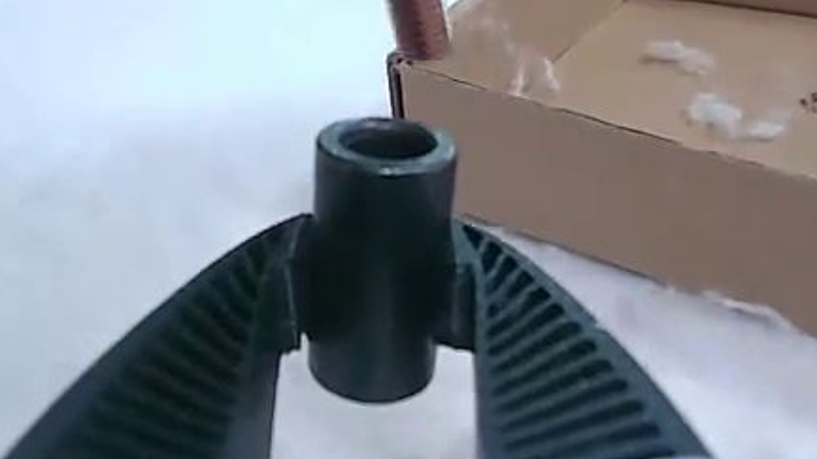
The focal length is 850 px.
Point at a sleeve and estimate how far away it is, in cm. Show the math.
Location: (382, 184)
Endpoints: (366, 403), (391, 119)
Apparent size = sqrt((391 - 366)^2 + (403 - 119)^2) = 285 px
Physical size ≈ 4.3 cm
Distance from the camera = focal length * physical size / apparent size = 850 * 4.3 / 285 = 12.8 cm
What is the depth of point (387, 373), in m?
0.125
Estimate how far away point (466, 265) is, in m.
0.120
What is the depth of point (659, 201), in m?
0.181
